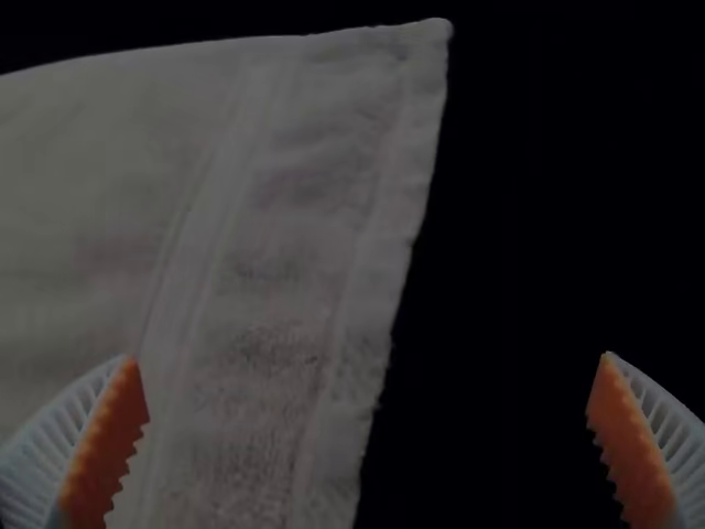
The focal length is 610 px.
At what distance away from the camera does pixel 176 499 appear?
0.534ft

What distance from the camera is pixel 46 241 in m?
0.212

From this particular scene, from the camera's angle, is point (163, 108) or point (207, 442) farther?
point (163, 108)

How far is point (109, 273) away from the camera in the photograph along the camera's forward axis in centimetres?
20.1

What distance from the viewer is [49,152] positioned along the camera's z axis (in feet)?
0.767

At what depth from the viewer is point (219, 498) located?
16.2cm

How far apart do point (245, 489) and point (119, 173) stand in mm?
133

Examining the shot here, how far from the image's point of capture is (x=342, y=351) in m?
0.171

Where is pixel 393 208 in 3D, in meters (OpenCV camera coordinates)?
(0.010, -0.021, 0.186)

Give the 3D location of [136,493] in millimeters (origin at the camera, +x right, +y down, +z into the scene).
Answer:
(-71, 68, 168)

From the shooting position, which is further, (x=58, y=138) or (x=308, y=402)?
(x=58, y=138)

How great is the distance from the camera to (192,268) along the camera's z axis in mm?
195

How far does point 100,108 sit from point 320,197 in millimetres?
125

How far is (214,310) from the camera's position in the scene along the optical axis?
18.6cm

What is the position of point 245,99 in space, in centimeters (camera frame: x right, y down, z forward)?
(-4.5, -6.9, 22.3)

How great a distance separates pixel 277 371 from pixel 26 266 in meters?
0.119

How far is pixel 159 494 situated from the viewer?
16.5 centimetres

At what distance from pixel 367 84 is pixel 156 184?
0.086 metres

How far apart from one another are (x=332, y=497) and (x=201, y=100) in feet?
0.529

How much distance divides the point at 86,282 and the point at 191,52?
11.5cm

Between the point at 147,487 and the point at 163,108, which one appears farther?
the point at 163,108
